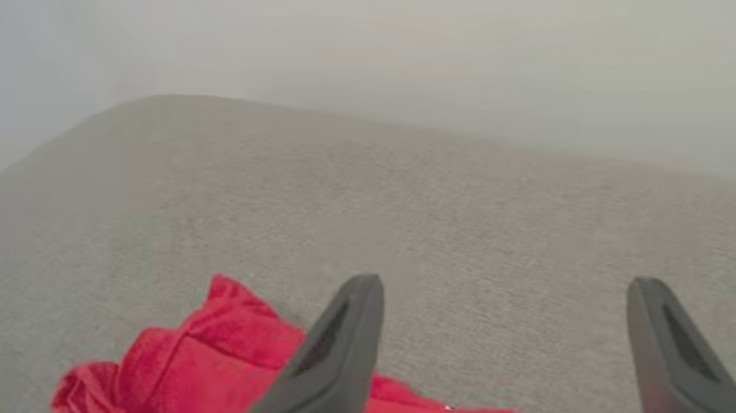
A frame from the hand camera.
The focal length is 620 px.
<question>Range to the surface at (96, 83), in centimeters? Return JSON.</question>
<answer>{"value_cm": 112.5}</answer>
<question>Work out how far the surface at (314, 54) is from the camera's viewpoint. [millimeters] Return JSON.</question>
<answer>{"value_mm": 779}</answer>
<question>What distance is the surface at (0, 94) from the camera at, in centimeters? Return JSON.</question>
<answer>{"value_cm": 106.4}</answer>
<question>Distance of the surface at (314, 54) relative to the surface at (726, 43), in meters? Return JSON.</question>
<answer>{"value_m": 0.477}</answer>
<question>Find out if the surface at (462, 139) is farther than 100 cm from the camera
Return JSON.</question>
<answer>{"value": false}</answer>
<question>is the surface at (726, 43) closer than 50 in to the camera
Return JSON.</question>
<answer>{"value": true}</answer>
